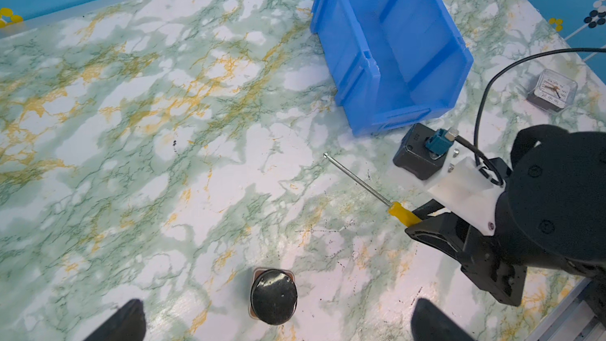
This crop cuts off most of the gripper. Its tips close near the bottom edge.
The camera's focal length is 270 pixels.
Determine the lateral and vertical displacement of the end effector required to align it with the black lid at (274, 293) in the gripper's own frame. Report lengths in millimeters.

Right: 5mm, down: 126mm.

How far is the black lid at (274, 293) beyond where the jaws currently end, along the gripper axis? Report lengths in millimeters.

Approx. 110mm.

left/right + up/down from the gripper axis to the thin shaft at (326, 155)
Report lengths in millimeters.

Right: 87mm, down: 94mm.

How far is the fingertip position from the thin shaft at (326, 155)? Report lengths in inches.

roughly 13.3in

